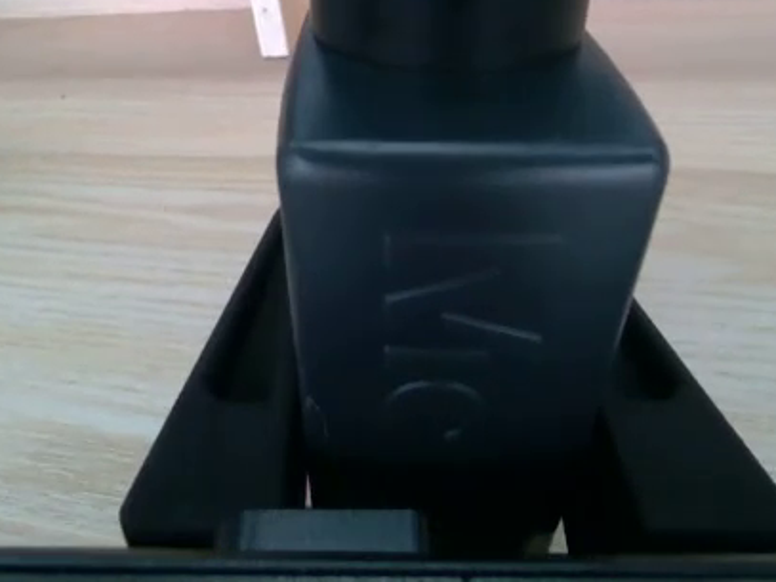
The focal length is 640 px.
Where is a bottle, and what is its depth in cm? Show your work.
Position in the image: (473, 161)
Opposite edges: (279, 187), (664, 187)
Apparent size = 664 − 279 = 385 px
Real size ≈ 3.6 cm
Depth = focal length × real size / apparent size = 640 × 3.6 / 385 = 6.0 cm
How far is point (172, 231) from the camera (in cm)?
22.4
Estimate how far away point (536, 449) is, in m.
0.08
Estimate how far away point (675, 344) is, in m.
0.16
